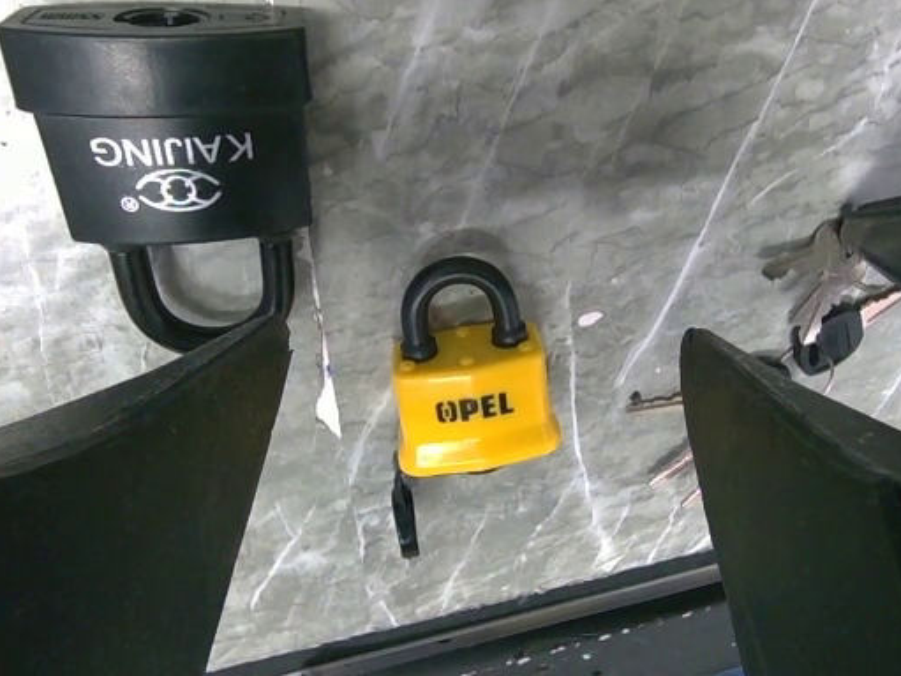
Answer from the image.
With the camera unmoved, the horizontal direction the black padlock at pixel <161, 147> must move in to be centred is right.
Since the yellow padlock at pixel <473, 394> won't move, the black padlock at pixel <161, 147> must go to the right in the image to meet it.
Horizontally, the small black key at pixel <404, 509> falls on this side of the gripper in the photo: left
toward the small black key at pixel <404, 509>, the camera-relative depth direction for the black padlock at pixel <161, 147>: farther
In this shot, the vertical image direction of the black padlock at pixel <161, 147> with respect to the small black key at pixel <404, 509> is up.
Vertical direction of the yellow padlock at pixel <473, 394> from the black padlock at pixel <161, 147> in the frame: down
